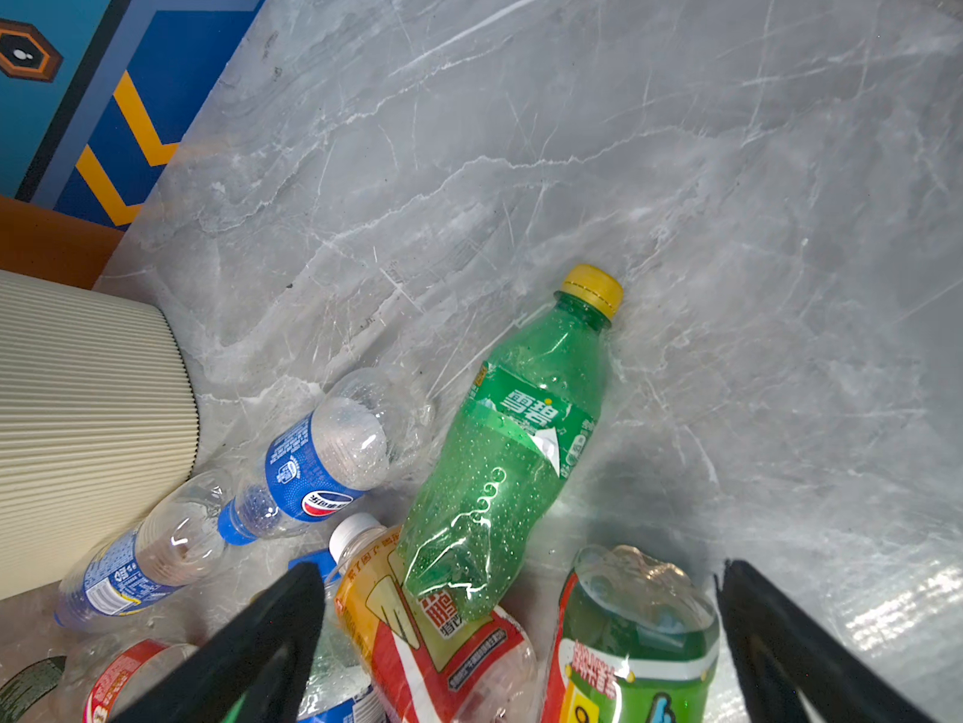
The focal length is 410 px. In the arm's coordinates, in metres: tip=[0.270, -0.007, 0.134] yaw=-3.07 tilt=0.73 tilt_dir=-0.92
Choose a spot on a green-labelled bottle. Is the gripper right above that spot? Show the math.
Green-labelled bottle: at (528, 415)
Spot straight below the gripper: (623, 485)
Gap right in the picture ≈ -0.029 m
Gap up in the picture ≈ 0.034 m
Picture right, in the arm's axes = (cos(yaw), sin(yaw)) = (cos(-3.07), sin(-3.07)) = (-0.997, -0.072)
Picture up, in the arm's axes = (-sin(yaw), cos(yaw)) = (0.072, -0.997)
Move = gap right * picture right + gap up * picture up = -0.029 * (-0.997, -0.072) + 0.034 * (0.072, -0.997) = (0.031, -0.032) m
Target = tip + move = (0.270, -0.007) + (0.031, -0.032) = (0.301, -0.039) m
Distance to move = sqrt(0.031^2 + (-0.032)^2) = 0.045 m
Lined up (within 0.02 m)? 0.045 >= 0.02, so no
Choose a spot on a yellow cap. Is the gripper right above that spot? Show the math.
Yellow cap: at (591, 284)
Spot straight below the gripper: (623, 485)
Gap right in the picture ≈ -0.005 m
Gap up in the picture ≈ 0.092 m
Picture right, in the arm's axes = (cos(yaw), sin(yaw)) = (cos(-3.07), sin(-3.07)) = (-0.997, -0.072)
Picture up, in the arm's axes = (-sin(yaw), cos(yaw)) = (0.072, -0.997)
Move = gap right * picture right + gap up * picture up = -0.005 * (-0.997, -0.072) + 0.092 * (0.072, -0.997) = (0.012, -0.091) m
Target = tip + move = (0.270, -0.007) + (0.012, -0.091) = (0.282, -0.098) m
Distance to move = sqrt(0.012^2 + (-0.091)^2) = 0.092 m
Lined up (within 0.02 m)? 0.092 >= 0.02, so no
